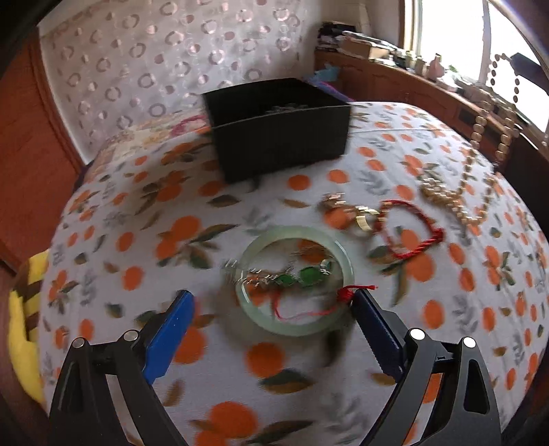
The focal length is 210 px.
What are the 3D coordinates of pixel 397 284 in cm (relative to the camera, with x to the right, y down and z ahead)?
(8.1, 3.4, 11.9)

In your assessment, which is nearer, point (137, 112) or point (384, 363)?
point (384, 363)

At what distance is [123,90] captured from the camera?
113.3 centimetres

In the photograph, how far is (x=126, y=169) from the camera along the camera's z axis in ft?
0.738

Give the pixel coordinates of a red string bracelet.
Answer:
(408,226)

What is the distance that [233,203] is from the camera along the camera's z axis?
168mm

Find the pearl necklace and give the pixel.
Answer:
(446,199)

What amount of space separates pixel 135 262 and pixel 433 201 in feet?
0.881

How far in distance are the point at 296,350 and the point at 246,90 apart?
0.893ft

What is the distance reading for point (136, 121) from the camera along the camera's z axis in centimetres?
141.9

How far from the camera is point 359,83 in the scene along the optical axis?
1.296 metres

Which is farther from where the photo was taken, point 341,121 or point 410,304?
point 341,121

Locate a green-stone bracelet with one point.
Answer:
(309,274)

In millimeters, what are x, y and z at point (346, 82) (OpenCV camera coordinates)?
(630, -1317, 1414)

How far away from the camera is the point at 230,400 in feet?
0.282

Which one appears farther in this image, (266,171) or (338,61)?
(338,61)

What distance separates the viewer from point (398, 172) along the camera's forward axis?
0.601ft

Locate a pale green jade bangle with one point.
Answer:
(292,329)

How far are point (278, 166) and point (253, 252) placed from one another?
0.284ft

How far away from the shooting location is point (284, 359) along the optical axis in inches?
3.92

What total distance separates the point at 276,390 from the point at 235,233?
0.107 m
